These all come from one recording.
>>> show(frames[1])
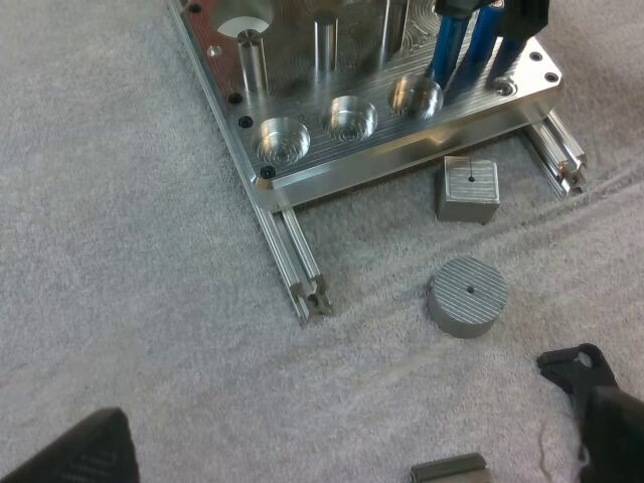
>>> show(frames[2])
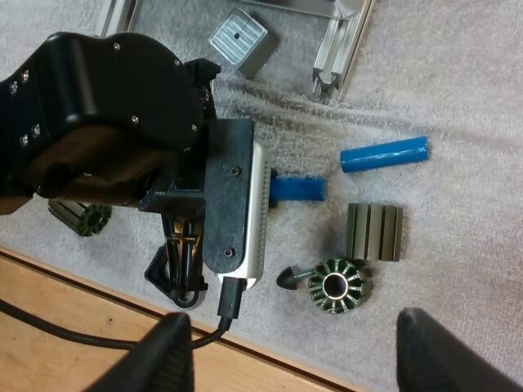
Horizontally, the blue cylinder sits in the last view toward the right.
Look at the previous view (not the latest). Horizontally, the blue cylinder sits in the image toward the right.
